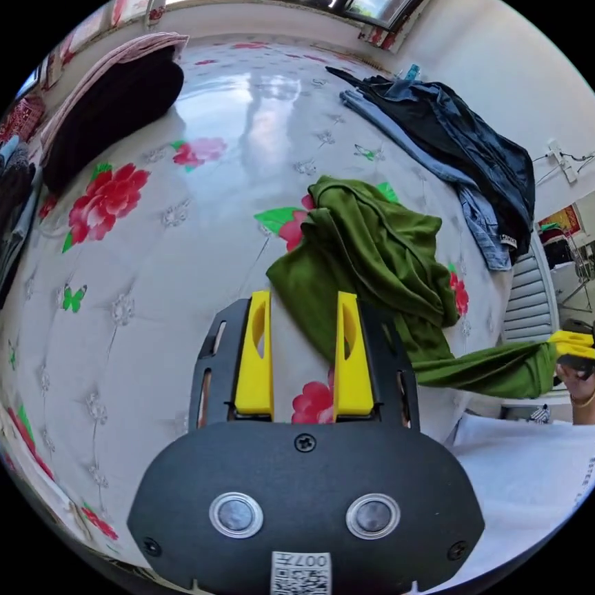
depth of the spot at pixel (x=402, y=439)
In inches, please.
Roughly 1.7 inches.

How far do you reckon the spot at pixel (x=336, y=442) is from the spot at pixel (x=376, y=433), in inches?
About 0.5 inches.

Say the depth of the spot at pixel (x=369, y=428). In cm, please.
It's 4.8 centimetres away.

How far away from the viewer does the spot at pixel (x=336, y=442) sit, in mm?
It's roughly 46 millimetres from the lens.

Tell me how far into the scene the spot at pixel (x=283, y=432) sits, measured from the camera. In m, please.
Around 0.049 metres.

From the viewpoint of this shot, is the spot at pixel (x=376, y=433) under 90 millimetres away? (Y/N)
Y

